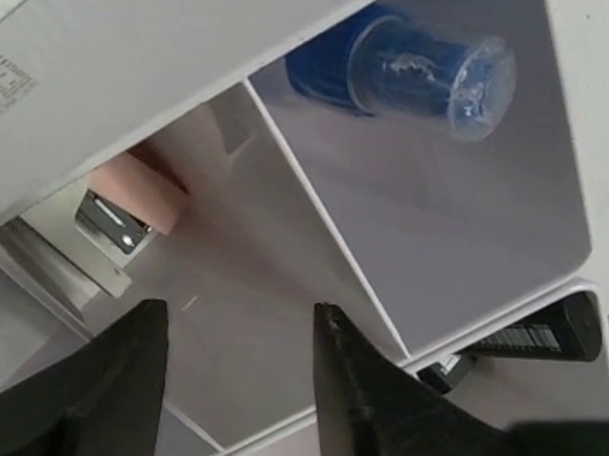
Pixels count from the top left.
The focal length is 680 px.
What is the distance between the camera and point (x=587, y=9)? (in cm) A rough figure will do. About 37 cm.
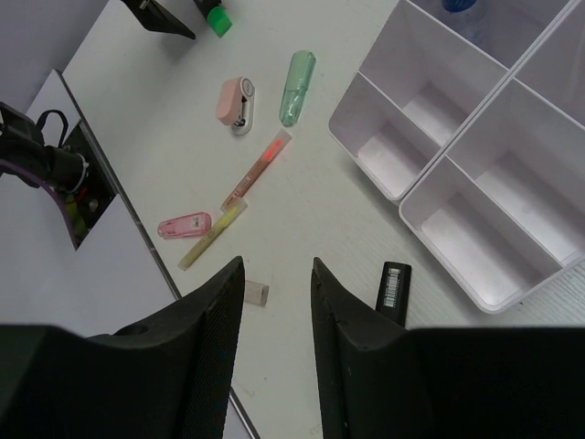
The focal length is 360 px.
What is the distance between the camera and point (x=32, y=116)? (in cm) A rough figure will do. About 74 cm.
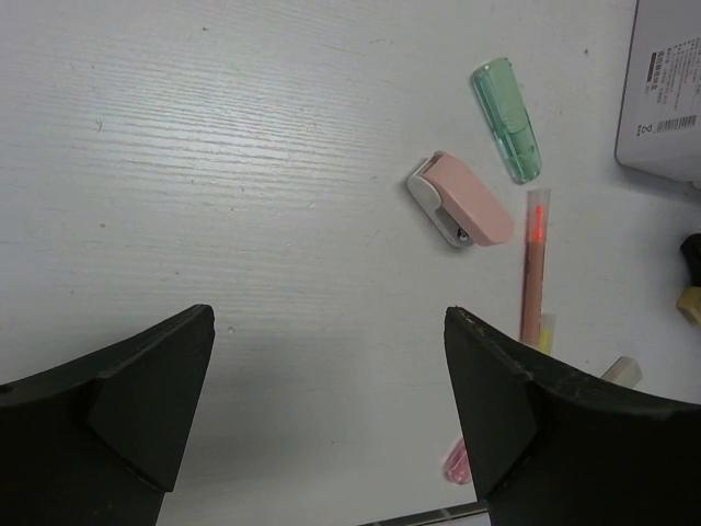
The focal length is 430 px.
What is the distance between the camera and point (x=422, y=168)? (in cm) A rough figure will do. About 27 cm.
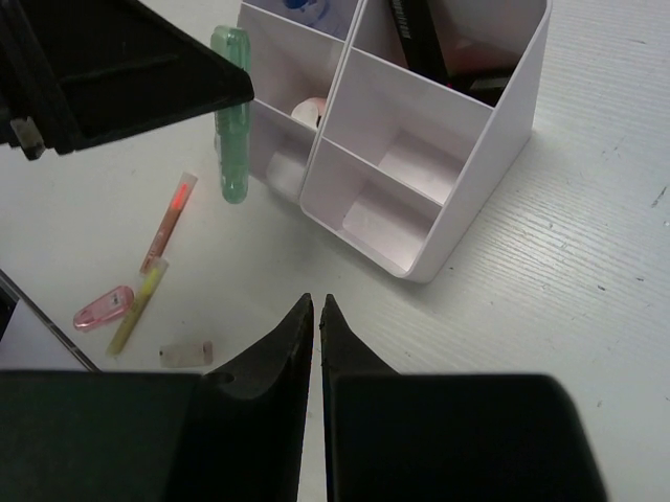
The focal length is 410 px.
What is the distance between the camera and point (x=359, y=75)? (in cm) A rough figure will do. About 26 cm.
